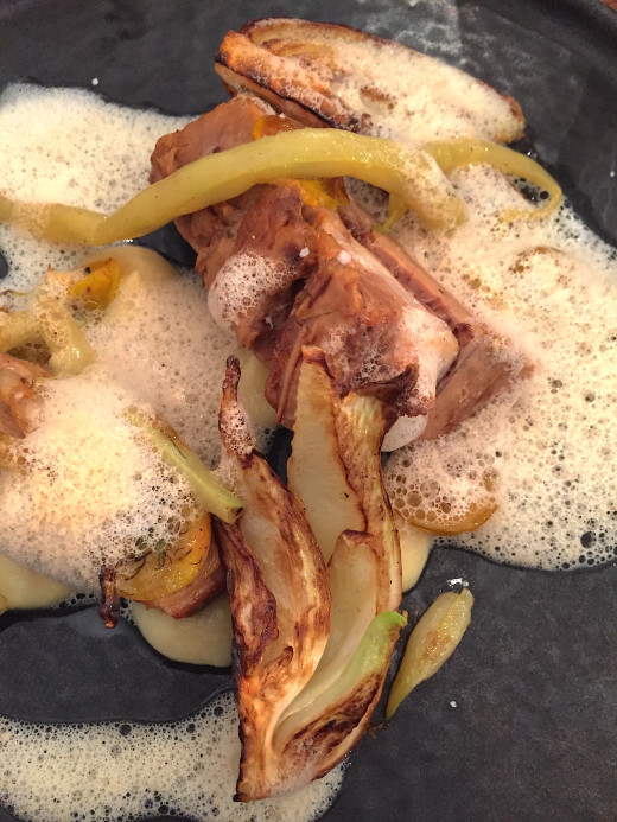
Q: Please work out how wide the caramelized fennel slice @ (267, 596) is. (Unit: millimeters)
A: Approx. 17 millimeters.
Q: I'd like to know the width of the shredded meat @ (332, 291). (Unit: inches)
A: Approx. 1.5 inches.
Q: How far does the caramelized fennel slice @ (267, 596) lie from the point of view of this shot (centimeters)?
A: Approx. 18.2 centimeters.
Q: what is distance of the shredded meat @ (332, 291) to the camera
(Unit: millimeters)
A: Approx. 183 millimeters.
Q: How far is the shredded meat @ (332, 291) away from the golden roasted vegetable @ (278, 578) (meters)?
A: Approx. 0.054 meters.
